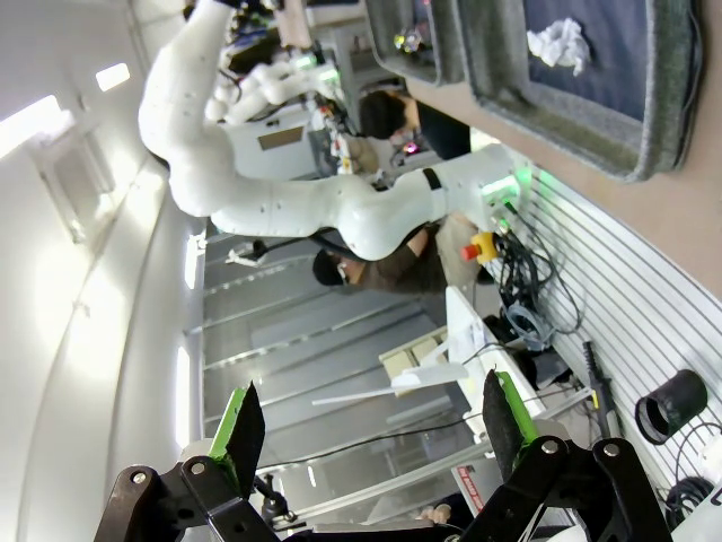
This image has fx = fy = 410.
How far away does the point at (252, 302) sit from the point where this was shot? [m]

4.22 meters

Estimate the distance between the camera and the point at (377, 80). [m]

2.04 meters

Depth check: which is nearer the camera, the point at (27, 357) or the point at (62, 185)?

the point at (27, 357)

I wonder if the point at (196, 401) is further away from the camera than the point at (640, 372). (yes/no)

yes

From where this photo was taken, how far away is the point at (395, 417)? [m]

3.26 meters

